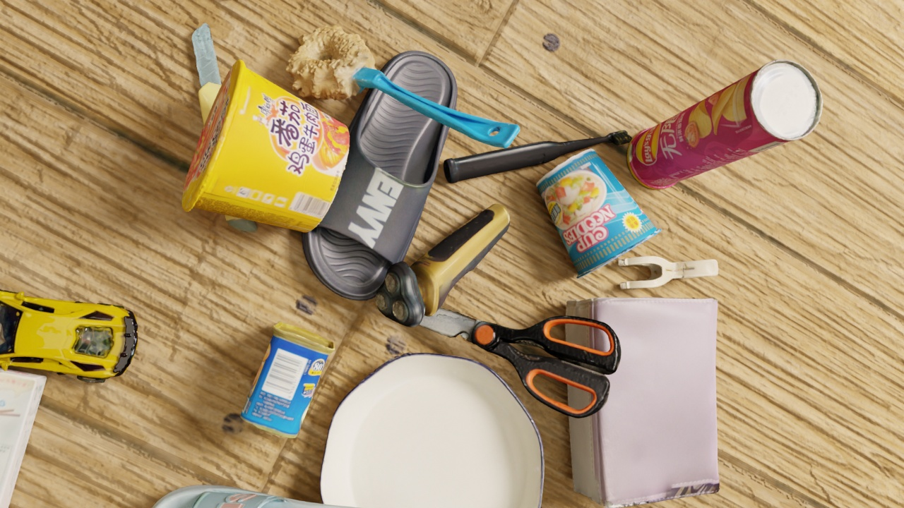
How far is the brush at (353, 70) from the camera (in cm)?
60.4
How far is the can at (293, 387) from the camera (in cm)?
58.6
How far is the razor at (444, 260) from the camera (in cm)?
63.9
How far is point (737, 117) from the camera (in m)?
0.60
